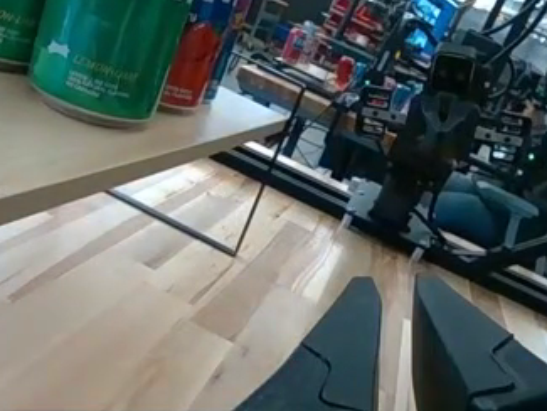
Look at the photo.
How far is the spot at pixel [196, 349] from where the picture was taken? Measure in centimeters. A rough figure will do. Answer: 39 cm.
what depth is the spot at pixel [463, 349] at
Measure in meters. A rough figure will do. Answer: 0.07 m, roughly.
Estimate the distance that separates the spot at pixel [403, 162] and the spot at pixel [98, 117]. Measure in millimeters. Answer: 507 mm or so.
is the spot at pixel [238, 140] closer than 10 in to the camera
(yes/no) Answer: No
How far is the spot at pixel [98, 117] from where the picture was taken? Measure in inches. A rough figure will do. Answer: That's 11 in.
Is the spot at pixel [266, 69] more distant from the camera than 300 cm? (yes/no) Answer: No
